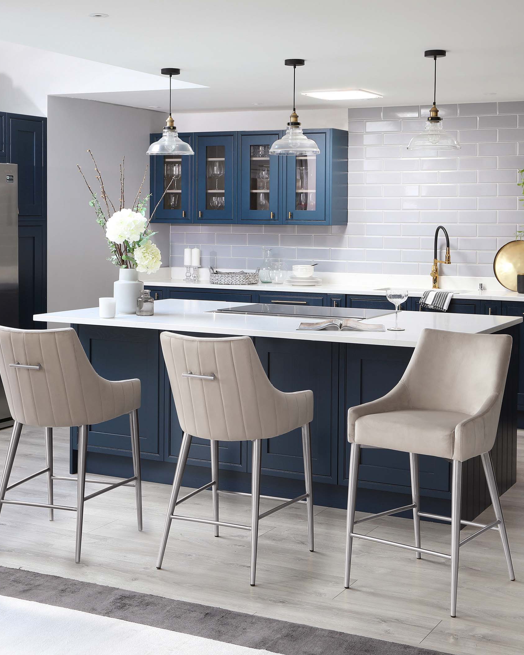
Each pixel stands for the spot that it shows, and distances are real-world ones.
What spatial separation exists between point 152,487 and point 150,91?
123 inches

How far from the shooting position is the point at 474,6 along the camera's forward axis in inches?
145

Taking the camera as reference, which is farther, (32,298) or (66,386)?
(32,298)

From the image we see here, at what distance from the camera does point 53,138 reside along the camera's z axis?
6531 mm

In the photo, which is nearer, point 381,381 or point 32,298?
point 381,381

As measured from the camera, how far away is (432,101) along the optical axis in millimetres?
6591

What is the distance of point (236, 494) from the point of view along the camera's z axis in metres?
4.47

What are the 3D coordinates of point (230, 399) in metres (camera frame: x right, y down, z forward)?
(-0.13, 0.29, 3.41)

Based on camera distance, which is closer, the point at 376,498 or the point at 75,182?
the point at 376,498

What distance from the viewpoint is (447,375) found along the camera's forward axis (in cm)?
367

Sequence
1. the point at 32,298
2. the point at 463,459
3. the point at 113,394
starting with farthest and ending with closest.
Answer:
the point at 32,298 → the point at 113,394 → the point at 463,459

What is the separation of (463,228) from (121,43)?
3.35 metres

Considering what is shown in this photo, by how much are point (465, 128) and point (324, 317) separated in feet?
9.40

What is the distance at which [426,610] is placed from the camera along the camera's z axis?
10.3ft

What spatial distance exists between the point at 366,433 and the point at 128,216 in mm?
1794

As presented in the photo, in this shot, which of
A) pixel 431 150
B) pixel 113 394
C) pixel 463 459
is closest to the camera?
pixel 463 459

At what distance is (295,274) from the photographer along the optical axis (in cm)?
725

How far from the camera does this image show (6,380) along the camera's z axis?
145 inches

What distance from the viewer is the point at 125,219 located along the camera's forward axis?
4.37m

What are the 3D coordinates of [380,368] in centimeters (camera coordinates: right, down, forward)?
(58, 20, 414)

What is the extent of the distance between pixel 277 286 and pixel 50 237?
6.10ft

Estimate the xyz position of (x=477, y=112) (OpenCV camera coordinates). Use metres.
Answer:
(1.70, -1.70, 6.68)

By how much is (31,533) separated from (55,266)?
308 centimetres
